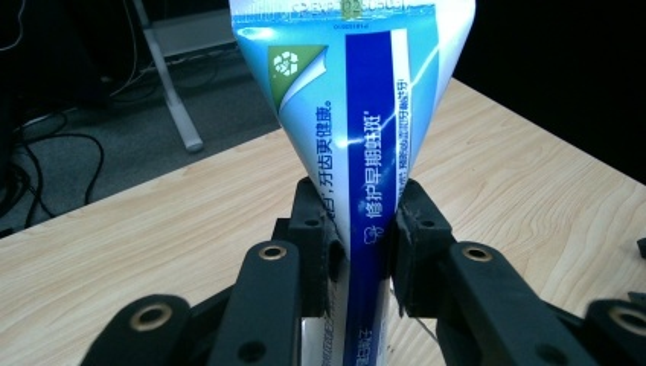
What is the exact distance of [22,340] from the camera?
11.17 inches

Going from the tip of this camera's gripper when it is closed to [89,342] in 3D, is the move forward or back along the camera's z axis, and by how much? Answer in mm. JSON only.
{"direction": "forward", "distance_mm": 170}

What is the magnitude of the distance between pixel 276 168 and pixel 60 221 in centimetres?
24.8

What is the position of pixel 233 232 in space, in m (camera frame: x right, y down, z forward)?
(-0.097, 0.053, 0.359)

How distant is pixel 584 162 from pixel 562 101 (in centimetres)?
35.6

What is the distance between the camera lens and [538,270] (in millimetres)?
332

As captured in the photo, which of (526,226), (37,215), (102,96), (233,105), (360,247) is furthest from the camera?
(233,105)

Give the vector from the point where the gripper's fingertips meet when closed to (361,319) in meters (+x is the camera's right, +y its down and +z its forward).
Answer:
(0.001, 0.031, -0.021)

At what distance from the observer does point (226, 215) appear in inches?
14.76

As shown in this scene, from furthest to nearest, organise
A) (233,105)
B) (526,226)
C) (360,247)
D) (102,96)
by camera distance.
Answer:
(233,105) > (102,96) > (526,226) > (360,247)

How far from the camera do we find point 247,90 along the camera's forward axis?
5.472 ft

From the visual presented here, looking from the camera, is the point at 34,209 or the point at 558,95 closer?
the point at 558,95

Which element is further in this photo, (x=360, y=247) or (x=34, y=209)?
(x=34, y=209)

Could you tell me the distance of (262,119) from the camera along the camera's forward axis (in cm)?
150.9

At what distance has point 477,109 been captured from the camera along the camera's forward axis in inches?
20.25

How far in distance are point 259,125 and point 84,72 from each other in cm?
67.0

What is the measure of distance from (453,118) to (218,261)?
386mm

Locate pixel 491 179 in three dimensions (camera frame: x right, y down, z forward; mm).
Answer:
(211, -5, 415)

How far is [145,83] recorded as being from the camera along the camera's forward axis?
66.92 inches

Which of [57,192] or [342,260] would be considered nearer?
[342,260]

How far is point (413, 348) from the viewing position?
280mm

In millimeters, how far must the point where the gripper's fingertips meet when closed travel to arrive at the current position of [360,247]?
28

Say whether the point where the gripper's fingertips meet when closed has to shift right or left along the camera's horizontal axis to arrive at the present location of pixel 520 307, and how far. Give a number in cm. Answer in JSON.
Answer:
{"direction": "right", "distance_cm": 2.4}

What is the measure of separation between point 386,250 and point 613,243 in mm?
401

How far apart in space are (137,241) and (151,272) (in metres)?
0.044

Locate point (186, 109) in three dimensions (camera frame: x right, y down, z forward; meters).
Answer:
(-0.643, -0.350, 1.552)

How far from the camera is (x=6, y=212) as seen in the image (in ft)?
3.811
